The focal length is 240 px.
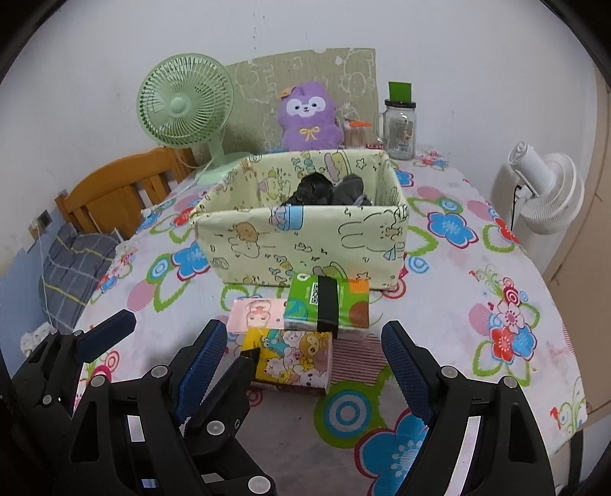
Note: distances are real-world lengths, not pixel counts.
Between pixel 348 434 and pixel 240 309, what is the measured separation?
0.157 metres

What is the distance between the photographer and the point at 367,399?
0.526 ft

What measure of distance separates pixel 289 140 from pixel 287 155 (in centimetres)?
23.6

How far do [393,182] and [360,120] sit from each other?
0.471m

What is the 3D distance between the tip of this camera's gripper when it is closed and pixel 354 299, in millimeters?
84

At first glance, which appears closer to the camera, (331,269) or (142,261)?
(331,269)

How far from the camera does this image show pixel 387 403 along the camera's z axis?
0.505ft

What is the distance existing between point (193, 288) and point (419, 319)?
26.3 cm

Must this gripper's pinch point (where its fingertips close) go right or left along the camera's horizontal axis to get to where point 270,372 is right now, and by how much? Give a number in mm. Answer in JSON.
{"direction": "left", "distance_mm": 27}

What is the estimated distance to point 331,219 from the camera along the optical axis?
17.6cm

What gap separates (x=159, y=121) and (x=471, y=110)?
2.669 ft

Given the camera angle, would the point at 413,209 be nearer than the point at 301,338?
No

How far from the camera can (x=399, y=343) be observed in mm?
93

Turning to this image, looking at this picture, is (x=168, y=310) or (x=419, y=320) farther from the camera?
(x=168, y=310)

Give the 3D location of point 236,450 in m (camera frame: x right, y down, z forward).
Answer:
(-0.025, 0.071, 0.064)

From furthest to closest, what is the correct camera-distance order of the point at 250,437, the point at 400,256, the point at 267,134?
the point at 267,134, the point at 400,256, the point at 250,437

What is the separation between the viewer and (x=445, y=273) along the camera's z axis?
0.773 feet

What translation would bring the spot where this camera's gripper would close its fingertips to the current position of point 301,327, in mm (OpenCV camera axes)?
(-3, 19, 65)

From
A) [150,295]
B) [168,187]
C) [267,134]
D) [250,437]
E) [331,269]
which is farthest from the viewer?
[168,187]

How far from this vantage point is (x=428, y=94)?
0.454m

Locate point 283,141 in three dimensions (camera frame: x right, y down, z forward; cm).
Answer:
(-4.6, -28.1, 50.0)

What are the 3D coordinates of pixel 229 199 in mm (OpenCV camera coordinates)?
(-88, -73, 264)

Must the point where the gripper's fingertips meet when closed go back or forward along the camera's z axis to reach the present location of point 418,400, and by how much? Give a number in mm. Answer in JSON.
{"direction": "back", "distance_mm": 61}

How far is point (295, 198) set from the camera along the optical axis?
0.768ft

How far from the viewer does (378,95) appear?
487 millimetres

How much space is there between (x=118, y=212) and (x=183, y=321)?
0.872 metres

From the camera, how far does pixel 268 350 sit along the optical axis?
0.179 metres
